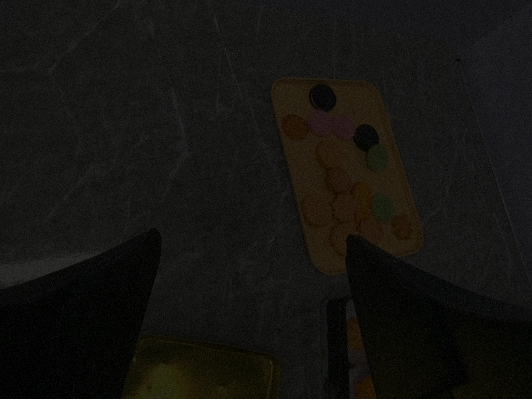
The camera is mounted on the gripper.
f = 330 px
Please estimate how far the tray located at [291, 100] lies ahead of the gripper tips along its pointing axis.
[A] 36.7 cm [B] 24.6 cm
[A]
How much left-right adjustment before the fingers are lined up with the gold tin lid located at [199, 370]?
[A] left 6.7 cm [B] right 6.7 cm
[A]
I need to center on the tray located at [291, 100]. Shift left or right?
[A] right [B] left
[A]
